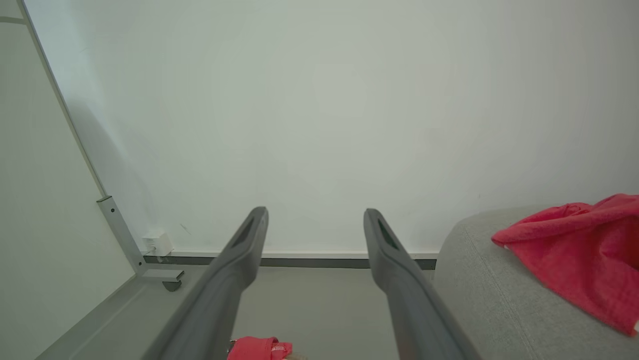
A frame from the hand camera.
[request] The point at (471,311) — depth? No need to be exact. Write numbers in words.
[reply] three hundred twenty-five millimetres
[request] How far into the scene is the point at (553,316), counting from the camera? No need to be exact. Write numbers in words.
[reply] two hundred thirty-eight millimetres
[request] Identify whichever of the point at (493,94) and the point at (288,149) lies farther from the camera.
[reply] the point at (288,149)
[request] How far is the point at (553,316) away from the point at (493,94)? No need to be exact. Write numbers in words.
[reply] five hundred four millimetres
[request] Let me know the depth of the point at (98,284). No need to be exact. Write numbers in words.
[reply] seven hundred fifty-nine millimetres
